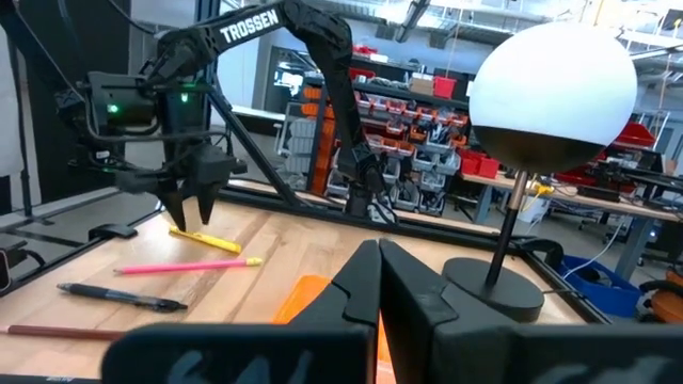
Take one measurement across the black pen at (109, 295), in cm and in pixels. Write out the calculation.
Actual size ≈ 13.9 cm
Endpoints: (57, 286), (182, 309)
Size in the image = √((182 − 57)² + (309 − 286)²) = 127 px
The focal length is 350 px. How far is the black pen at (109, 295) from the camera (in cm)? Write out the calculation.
Distance from the camera = focal length × actual size ÷ size in the image = 350 × 13.9 ÷ 127 = 38.3 cm
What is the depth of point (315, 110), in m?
2.764
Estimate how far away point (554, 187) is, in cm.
245.1
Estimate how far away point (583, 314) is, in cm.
54.1
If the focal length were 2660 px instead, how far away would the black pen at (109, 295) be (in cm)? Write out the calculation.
Distance from the camera = focal length × actual size ÷ size in the image = 2660 × 13.9 ÷ 127 = 291.1 cm
